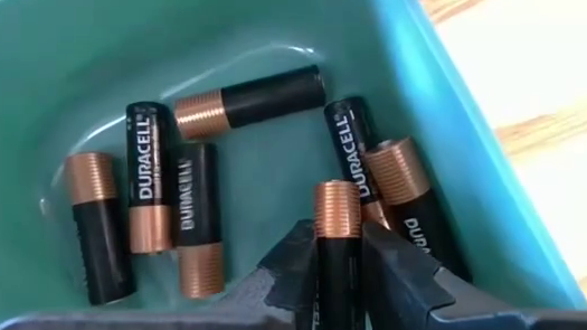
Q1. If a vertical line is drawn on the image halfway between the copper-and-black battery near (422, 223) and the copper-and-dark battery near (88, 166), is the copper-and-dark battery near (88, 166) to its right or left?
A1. left

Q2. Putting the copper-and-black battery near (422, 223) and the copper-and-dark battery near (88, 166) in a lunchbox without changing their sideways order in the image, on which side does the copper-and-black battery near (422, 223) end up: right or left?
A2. right

